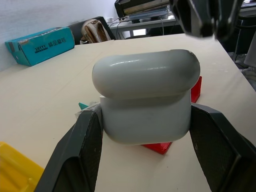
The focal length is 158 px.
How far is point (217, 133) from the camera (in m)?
0.065
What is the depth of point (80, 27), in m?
1.020
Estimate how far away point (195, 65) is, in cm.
7.2
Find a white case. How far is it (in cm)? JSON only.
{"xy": [146, 96], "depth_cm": 7.7}
